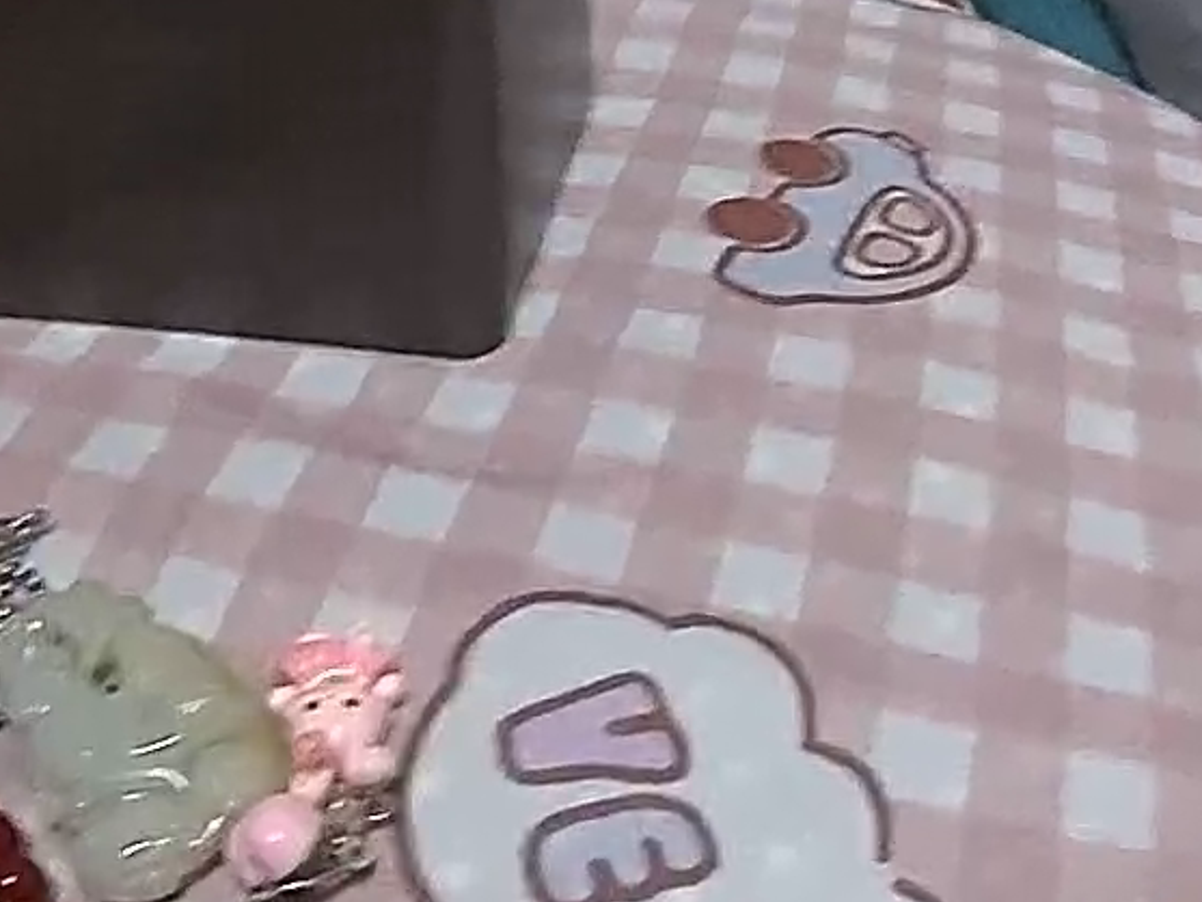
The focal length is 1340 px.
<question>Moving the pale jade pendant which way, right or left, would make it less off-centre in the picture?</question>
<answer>right</answer>
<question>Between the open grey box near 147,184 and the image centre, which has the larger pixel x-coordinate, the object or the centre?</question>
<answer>the centre</answer>
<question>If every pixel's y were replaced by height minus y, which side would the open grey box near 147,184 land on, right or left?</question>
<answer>left</answer>
